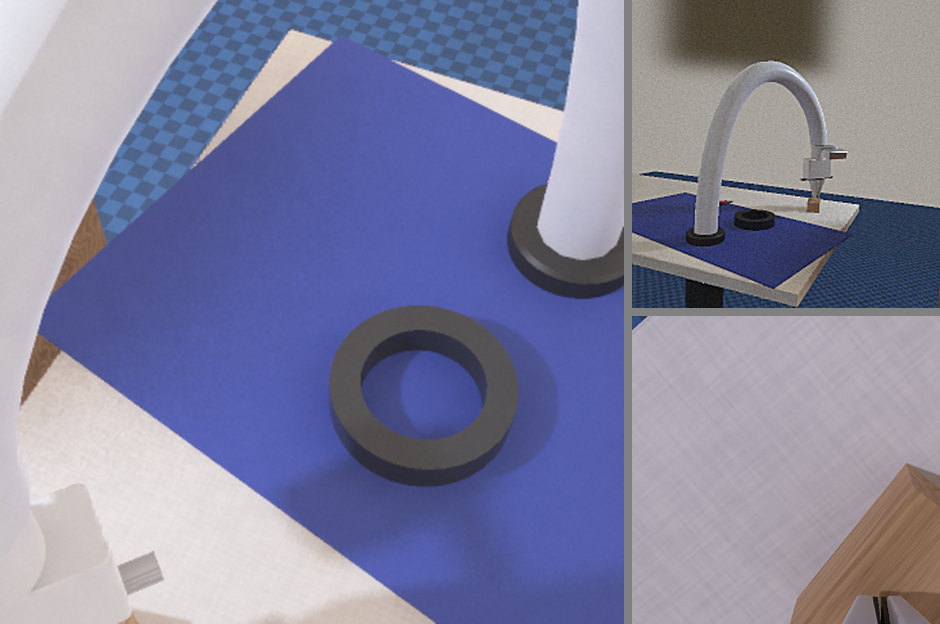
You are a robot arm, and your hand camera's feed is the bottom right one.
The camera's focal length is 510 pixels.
How far am I from the block, measured at the fingertips?
~2.0 centimetres

